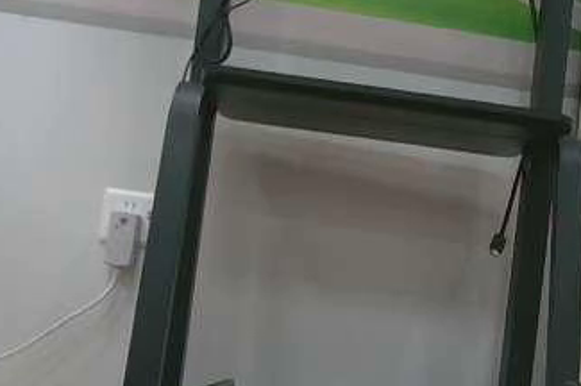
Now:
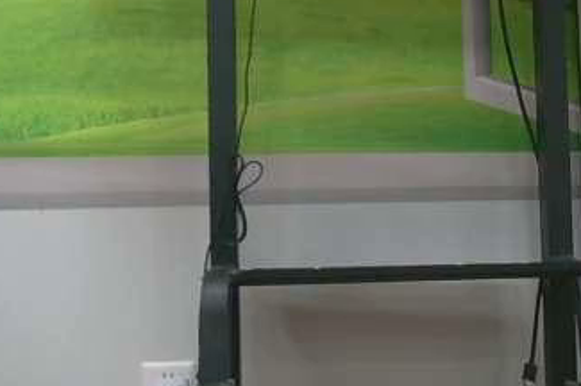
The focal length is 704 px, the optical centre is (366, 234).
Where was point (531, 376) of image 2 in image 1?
[499, 247]
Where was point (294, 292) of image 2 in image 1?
[270, 142]
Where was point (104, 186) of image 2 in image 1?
[92, 3]
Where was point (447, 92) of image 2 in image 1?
out of view
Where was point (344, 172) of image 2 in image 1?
[339, 30]
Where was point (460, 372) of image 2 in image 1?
[427, 252]
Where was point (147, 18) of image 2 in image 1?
out of view
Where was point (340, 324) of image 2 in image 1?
[313, 182]
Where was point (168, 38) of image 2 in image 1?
out of view
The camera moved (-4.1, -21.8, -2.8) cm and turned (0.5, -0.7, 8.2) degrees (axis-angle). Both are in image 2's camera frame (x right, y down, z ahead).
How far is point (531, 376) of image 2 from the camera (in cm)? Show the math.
Match in image 1: (499, 247)
Lens distortion: small
With the camera's turn undone = (499, 247) rotated by (-0.5, 0.7, -8.2) degrees = (509, 233)
Disparity in y = 233 - 376 = -143 px
Pixels from centre = 233 - 234 = -1 px
Depth = (focal length * move down - pixels from centre * move ahead) / disparity = (704 * (-21.8) - (-1) * (-2.8)) / (-143) = (-15347.2 - 2.8) / (-143) = -15350 / (-143) = 107.3 cm
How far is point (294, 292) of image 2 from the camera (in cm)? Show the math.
Match in image 1: (270, 142)
Lens distortion: small
With the camera's turn undone = (270, 142) rotated by (-0.5, 0.7, -8.2) degrees = (267, 162)
Disparity in y = 162 - 292 = -130 px
Pixels from centre = 162 - 234 = -72 px
Depth = (focal length * move down - pixels from centre * move ahead) / disparity = (704 * (-21.8) - (-72) * (-2.8)) / (-130) = (-15347.2 - 201.6) / (-130) = -15548.8 / (-130) = 119.6 cm
